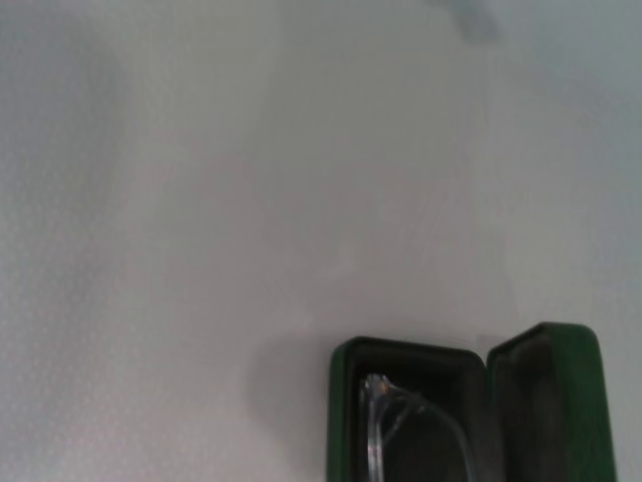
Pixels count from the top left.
> Where in the image can you see the raised lid?
(557,403)
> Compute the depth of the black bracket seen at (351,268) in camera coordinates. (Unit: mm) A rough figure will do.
no black bracket in view
> Estimate the distance between the camera and the surface at (465,445). (Unit: mm) A rough figure will do.
about 233 mm
> The surface at (360,403) is how far from the camera, in mm? A rough figure will do.
about 225 mm
> Give the pixel coordinates of the open case.
(346,367)
